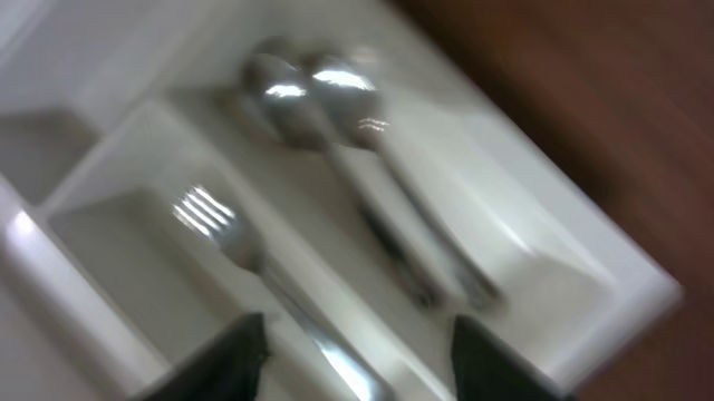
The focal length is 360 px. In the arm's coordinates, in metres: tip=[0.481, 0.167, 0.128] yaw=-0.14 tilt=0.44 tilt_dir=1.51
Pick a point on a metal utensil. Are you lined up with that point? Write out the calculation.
Metal utensil: at (214, 218)
Where the gripper would land: (362, 257)
Gap right in the picture ≈ -0.095 m
Gap up in the picture ≈ 0.023 m
Picture right, in the arm's axes = (cos(yaw), sin(yaw)) = (cos(-0.14), sin(-0.14)) = (0.990, -0.140)
Picture up, in the arm's axes = (-sin(yaw), cos(yaw)) = (0.140, 0.990)
Move = gap right × picture right + gap up × picture up = -0.095 × (0.990, -0.140) + 0.023 × (0.140, 0.990) = (-0.091, 0.036) m
Target = tip + move = (0.481, 0.167) + (-0.091, 0.036) = (0.390, 0.203) m
Length of the move = √((-0.091)² + 0.036²) = 0.098 m
Lined up (within 0.02 m)? 0.098 ≥ 0.02, so no
